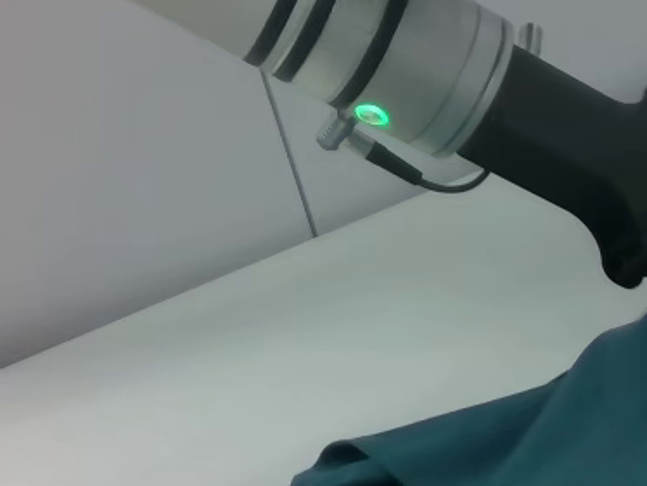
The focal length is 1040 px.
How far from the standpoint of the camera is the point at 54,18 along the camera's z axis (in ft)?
2.600

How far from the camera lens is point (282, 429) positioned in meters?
0.580

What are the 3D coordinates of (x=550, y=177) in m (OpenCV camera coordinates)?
(0.095, -0.027, 0.434)

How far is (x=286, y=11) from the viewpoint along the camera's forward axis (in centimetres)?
39.8

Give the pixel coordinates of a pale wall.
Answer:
[30, 185]

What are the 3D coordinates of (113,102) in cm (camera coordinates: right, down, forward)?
(-16.0, -10.7, 82.3)

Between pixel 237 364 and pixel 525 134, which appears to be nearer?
pixel 525 134

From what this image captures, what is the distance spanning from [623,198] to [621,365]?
107 millimetres

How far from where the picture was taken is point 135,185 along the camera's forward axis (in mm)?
844

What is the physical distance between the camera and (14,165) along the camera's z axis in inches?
31.76

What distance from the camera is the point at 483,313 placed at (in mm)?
641

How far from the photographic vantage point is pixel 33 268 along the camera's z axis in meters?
0.828

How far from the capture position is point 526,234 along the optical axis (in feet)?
2.431

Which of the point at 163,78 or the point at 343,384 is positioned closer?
the point at 343,384

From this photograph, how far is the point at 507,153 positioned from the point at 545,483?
0.475 feet

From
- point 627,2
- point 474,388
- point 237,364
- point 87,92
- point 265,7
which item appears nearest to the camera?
point 265,7

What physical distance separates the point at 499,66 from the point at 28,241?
0.506m

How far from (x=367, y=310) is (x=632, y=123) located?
0.976 ft
